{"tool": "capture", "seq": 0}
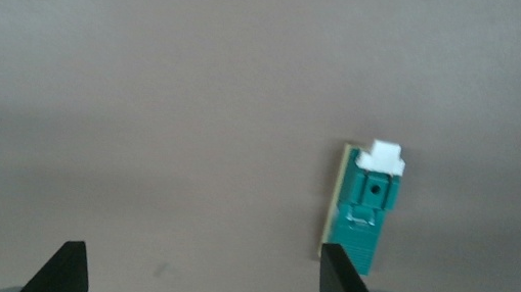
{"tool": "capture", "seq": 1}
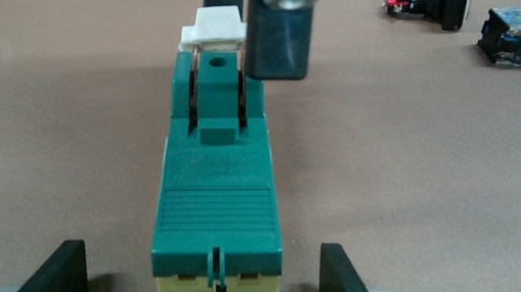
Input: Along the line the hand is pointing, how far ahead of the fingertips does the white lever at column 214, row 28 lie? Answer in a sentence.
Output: Moving straight along its axis, the tool tip reaches the level of the white lever at column 214, row 28 after 43 mm.
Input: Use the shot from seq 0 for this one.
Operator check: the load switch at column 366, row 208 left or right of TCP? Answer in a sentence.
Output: With respect to the fingers, the load switch at column 366, row 208 is located on the right.
